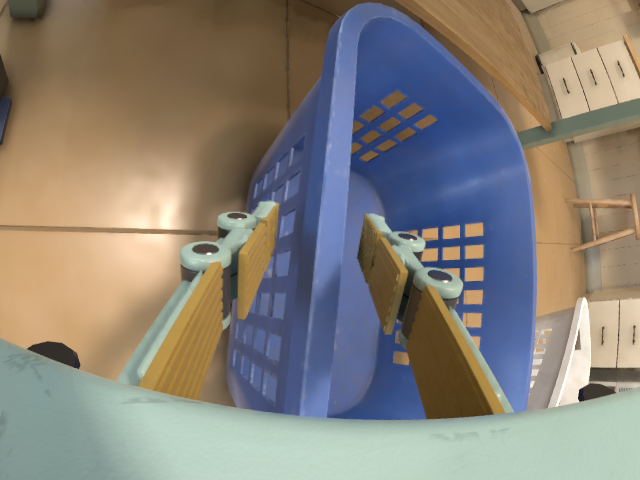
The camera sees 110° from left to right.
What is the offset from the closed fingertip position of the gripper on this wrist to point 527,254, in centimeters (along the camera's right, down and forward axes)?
(28.9, 1.8, 20.0)

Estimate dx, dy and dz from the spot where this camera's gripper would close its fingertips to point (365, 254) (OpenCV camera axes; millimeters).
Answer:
(28, 7, 1)

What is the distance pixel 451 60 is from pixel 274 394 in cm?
48.0

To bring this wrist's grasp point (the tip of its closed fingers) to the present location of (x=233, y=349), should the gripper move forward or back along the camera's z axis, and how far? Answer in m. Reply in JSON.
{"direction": "forward", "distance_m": 0.167}

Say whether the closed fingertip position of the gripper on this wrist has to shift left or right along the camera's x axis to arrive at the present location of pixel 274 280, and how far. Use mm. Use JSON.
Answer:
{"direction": "left", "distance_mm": 38}

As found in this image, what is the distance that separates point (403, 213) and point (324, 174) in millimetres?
404

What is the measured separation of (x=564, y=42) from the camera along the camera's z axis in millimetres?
1925

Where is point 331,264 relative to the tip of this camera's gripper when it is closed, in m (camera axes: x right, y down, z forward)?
(0.007, 0.012, -0.017)

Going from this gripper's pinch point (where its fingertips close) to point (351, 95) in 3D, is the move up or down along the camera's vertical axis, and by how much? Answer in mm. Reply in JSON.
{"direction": "up", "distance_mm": 100}

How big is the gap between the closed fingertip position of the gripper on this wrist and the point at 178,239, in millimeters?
247

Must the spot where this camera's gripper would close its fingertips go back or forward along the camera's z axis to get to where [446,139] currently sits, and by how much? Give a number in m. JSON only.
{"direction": "forward", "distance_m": 0.256}

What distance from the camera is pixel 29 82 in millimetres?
267

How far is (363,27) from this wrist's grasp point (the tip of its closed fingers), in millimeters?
189

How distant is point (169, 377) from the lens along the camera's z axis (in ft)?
0.21

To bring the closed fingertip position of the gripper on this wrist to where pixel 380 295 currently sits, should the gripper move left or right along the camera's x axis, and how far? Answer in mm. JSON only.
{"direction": "right", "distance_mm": 30}

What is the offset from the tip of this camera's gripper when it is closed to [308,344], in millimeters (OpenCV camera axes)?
(-6, 53, -32)

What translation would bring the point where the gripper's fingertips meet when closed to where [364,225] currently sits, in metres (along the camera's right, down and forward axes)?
(0.030, -0.011, 0.015)

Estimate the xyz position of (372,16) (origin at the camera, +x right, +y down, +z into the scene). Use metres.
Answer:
(0.046, -0.195, 0.241)

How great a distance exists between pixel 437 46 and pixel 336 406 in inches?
20.36

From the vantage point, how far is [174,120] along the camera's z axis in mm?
387
